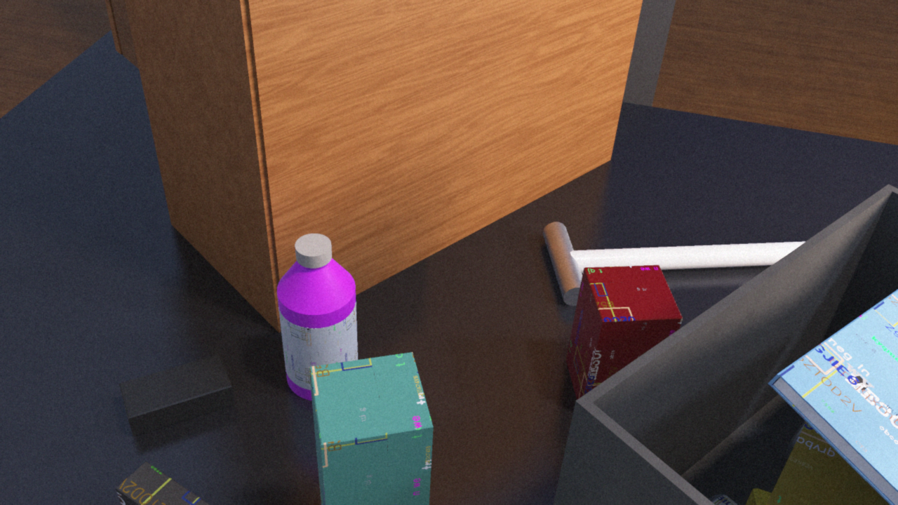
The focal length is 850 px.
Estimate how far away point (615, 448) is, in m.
0.507
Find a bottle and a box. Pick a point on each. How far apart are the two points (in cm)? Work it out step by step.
Bottle: at (316, 312), depth ≈ 71.9 cm
Box: at (617, 321), depth ≈ 71.5 cm
Difference in the image plane ≈ 25.3 cm
Depth difference = 71.9 − 71.5 = 0.4 cm
Straight-line distance = √(difference in the image plane² + depth difference²) = √(25.3² + 0.4²) = 25.3 cm
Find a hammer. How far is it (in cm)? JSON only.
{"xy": [664, 256], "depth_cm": 93.9}
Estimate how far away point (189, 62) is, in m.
0.749
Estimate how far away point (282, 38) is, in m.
0.670
